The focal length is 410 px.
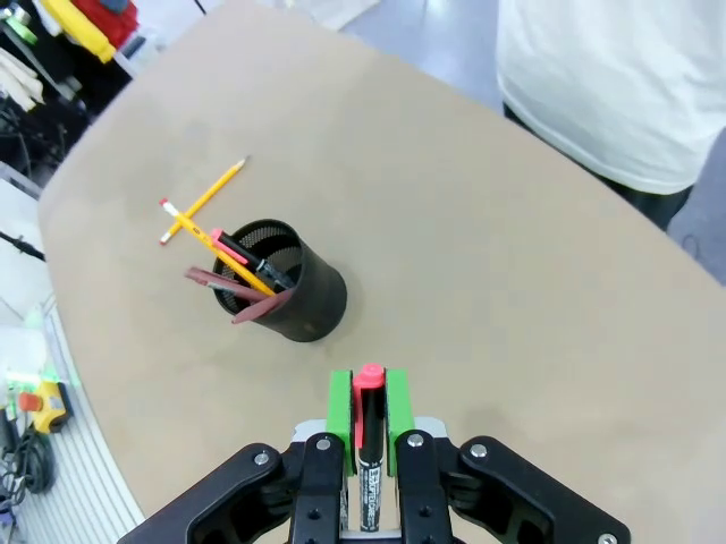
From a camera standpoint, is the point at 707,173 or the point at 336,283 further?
the point at 707,173

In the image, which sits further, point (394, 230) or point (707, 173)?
point (707, 173)

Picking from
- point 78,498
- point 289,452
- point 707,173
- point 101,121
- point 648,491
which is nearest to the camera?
point 289,452

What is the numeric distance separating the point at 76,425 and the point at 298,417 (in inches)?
22.28

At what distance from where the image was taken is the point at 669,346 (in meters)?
0.285

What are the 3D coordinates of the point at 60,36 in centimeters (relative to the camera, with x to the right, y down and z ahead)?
(-121.4, -99.0, 109.9)

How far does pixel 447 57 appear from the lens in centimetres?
169.0

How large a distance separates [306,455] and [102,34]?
1772mm

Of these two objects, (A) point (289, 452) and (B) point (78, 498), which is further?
(B) point (78, 498)

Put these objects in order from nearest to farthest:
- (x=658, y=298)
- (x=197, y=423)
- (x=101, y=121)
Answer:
(x=658, y=298) < (x=197, y=423) < (x=101, y=121)

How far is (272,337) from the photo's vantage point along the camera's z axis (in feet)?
1.309

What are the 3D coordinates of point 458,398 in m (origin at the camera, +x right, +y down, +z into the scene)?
(0.080, 0.097, 0.331)

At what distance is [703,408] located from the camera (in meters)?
0.257

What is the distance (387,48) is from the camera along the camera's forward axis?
1.816 meters

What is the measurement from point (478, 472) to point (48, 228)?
2.682 feet

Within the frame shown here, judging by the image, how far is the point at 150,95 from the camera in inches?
24.65

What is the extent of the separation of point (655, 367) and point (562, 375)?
88mm

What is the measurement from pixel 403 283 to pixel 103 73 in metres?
1.778

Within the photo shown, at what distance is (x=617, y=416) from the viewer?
28.4 centimetres

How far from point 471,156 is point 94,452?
2.490ft

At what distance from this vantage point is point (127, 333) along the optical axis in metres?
0.461

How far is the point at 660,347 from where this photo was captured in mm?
288

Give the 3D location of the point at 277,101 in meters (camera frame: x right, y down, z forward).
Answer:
(-0.115, -0.244, 0.508)
